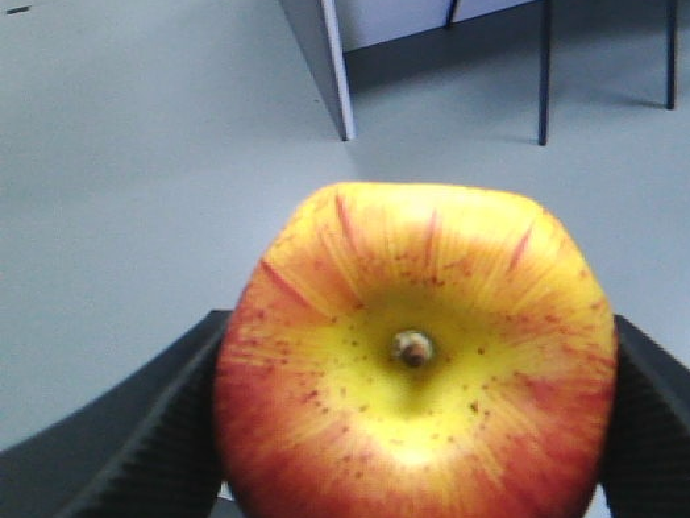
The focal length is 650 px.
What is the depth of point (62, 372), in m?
1.263
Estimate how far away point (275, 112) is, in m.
1.668
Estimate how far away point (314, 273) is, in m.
0.107
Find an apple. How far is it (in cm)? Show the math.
Location: (416, 365)
Edge pixels: (219, 357), (615, 357)
Apparent span = 615 − 219 = 396 px
Actual span ≈ 6.6 cm
Distance from the camera = focal length × actual span / apparent span = 650 × 6.6 / 396 = 10.8 cm
